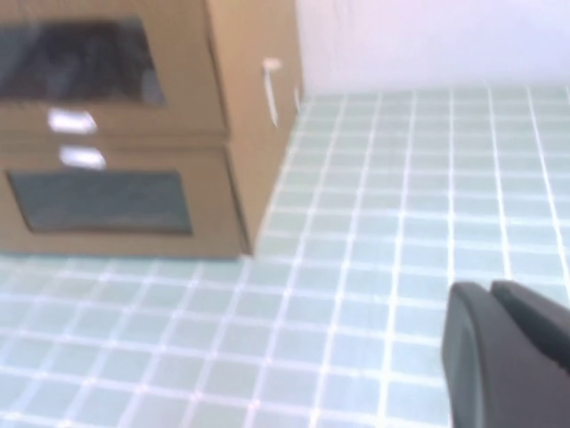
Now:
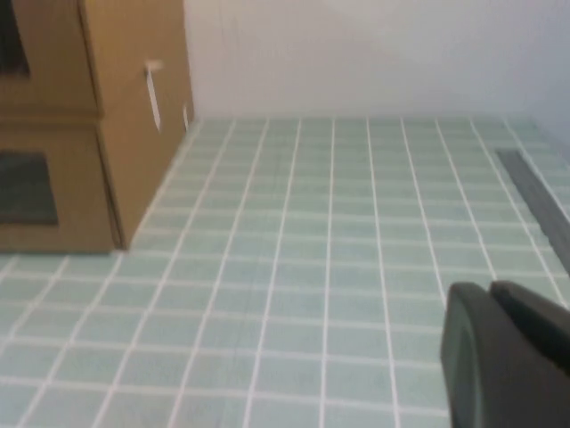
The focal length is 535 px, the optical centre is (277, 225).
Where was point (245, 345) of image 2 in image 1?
[371, 366]
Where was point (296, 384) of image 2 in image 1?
[423, 412]
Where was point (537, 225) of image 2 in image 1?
out of view
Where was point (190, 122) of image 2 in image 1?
[301, 102]
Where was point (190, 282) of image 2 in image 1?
[313, 292]
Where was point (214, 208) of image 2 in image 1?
[330, 206]
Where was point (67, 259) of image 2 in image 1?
[200, 264]
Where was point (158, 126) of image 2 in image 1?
[275, 122]
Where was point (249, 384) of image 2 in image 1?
[378, 409]
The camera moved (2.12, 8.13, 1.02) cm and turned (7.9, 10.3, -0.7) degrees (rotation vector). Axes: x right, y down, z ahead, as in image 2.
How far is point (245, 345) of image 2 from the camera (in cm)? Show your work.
Same point in image 1: (371, 366)
Lens distortion: small
Corrected for the turn = (371, 366) rotated by (-7.9, -10.3, 0.7) degrees = (274, 446)
Parallax in y = 446 − 345 = 101 px
Pixels from centre = 446 − 225 = 221 px
Depth = (focal length × move down − pixels from centre × move ahead) ÷ parallax = (535 × 8.13 − 221 × 1.02) ÷ 101 = (4349.55 − 225.42) ÷ 101 = 4124.13 ÷ 101 = 40.8 cm
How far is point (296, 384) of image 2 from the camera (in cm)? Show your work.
Same point in image 1: (423, 412)
Lens distortion: small
Corrected for the turn = (423, 412) rotated by (-7.9, -10.3, 0.7) degrees = (326, 493)
Parallax in y = 493 − 384 = 109 px
Pixels from centre = 493 − 225 = 268 px
Depth = (focal length × move down − pixels from centre × move ahead) ÷ parallax = (535 × 8.13 − 268 × 1.02) ÷ 109 = (4349.55 − 273.36) ÷ 109 = 4076.19 ÷ 109 = 37.4 cm
